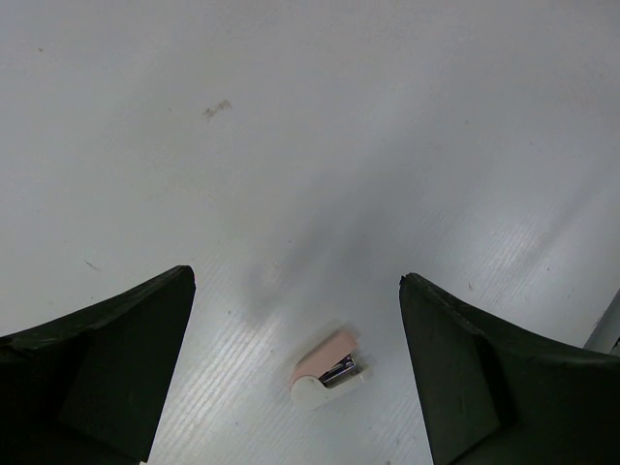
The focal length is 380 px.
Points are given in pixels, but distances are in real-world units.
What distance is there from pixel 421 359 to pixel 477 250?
241 mm

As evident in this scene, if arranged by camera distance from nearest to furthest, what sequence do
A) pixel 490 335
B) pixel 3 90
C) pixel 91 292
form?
pixel 490 335
pixel 91 292
pixel 3 90

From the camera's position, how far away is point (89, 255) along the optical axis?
32.3 cm

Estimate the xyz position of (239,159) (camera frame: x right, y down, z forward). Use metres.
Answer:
(-0.062, -0.068, 0.337)

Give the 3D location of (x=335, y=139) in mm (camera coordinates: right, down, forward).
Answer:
(23, -86, 342)

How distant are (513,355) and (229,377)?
0.282 m

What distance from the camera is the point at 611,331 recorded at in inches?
12.93

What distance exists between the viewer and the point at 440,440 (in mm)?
104

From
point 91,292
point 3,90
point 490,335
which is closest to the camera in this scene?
point 490,335

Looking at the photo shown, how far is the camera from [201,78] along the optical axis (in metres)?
0.347

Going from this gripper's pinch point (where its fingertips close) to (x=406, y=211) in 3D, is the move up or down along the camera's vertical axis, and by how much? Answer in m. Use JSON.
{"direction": "up", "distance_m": 0.038}

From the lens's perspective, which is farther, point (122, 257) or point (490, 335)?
point (122, 257)

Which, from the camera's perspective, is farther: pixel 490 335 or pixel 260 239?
pixel 260 239

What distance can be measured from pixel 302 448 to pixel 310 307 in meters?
0.113

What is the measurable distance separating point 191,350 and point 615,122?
0.436 m

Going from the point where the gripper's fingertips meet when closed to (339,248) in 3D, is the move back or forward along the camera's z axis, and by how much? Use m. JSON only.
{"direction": "forward", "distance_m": 0.180}

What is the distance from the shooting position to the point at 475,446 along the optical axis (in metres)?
0.082

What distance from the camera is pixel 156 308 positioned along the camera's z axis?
11.7 cm

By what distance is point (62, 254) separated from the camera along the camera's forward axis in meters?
0.322

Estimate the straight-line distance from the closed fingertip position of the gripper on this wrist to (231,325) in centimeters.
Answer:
18.8

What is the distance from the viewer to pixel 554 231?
337 millimetres

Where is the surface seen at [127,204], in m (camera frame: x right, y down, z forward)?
(-0.159, -0.027, 0.329)

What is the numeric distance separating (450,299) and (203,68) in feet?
1.066

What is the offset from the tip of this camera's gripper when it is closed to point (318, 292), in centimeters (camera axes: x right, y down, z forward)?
(1.3, 3.1, 17.5)

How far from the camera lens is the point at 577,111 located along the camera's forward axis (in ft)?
1.158

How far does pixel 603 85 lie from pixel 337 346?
1.144ft
